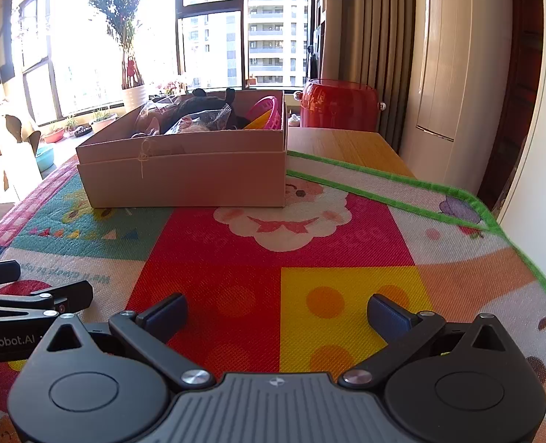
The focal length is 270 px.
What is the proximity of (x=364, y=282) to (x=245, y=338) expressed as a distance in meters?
0.085

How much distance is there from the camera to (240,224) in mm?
223

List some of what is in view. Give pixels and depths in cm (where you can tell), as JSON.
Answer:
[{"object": "pink plastic basket", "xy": [264, 108]}, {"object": "red cylindrical container", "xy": [338, 106], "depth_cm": 81.4}]

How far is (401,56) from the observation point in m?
0.950

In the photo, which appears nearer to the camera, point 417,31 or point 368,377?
point 368,377

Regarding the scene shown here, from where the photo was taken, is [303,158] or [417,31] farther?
[417,31]

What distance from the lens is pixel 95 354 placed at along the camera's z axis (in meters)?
0.056

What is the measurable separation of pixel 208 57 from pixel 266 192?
3006 millimetres

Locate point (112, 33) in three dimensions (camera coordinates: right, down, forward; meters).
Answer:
(-1.721, -2.037, 2.058)

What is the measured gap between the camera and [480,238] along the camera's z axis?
202mm

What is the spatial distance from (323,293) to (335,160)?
0.622ft

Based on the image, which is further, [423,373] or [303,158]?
[303,158]

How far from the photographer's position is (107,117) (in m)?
2.615

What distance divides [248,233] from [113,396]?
17.5 centimetres

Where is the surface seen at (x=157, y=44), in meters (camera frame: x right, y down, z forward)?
(-1.286, -1.978, 2.401)

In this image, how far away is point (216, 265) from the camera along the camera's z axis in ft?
0.611

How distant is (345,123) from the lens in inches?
33.32

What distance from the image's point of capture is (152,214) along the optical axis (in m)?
0.236
